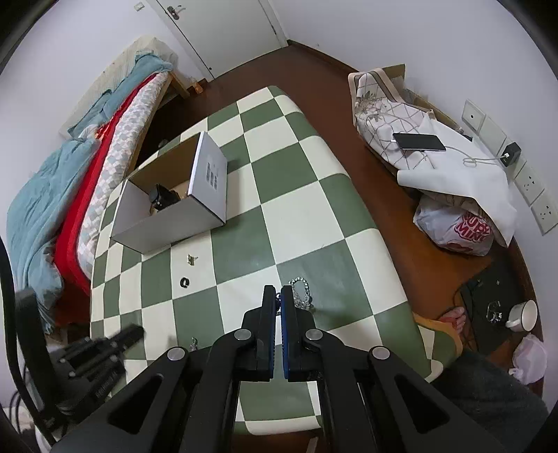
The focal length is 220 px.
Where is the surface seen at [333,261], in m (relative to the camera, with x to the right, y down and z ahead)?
(0.054, 0.024, 0.202)

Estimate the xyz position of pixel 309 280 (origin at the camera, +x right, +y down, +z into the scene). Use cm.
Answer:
(3.1, 4.2, 20.3)

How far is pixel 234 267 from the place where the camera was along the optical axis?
23.8 cm

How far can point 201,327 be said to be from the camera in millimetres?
223

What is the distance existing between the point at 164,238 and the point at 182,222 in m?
0.057

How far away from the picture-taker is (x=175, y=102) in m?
1.821

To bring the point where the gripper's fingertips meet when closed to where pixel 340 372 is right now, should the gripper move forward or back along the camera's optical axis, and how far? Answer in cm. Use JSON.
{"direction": "back", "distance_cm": 7.7}

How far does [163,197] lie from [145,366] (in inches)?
9.93

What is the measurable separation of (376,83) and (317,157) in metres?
0.545

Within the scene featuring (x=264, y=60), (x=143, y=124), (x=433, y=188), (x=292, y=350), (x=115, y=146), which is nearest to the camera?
(x=292, y=350)

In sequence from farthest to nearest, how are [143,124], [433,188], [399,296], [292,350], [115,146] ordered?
[143,124] > [115,146] > [433,188] > [399,296] > [292,350]

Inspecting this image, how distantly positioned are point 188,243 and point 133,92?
1672 millimetres

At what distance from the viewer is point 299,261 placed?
0.215 metres

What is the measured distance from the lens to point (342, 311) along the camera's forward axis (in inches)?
7.11

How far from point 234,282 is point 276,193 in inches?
4.61

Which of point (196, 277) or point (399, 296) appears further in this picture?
point (196, 277)

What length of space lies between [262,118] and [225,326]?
0.331 metres

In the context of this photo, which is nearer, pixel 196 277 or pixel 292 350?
pixel 292 350

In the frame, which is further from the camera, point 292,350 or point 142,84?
point 142,84

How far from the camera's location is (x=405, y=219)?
0.612 metres

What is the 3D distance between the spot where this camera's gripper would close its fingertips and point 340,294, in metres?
0.083

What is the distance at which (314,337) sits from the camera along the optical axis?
0.070 m

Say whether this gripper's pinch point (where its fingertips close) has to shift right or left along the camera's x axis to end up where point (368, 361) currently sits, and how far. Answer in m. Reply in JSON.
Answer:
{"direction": "right", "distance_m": 0.029}

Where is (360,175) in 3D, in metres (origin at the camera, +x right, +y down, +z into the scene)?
(0.307, -0.229, 0.736)

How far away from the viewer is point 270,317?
0.279 feet

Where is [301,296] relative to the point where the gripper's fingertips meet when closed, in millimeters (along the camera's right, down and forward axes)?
(22, 21, 70)

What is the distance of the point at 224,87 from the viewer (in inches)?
59.60
